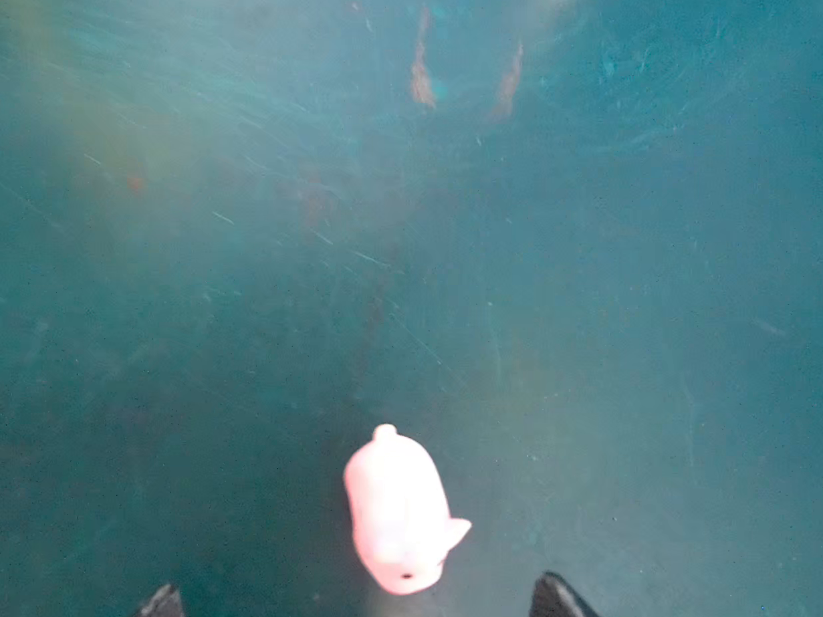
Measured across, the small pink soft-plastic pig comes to 3.5cm.
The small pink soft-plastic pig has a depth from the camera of 13.7cm.
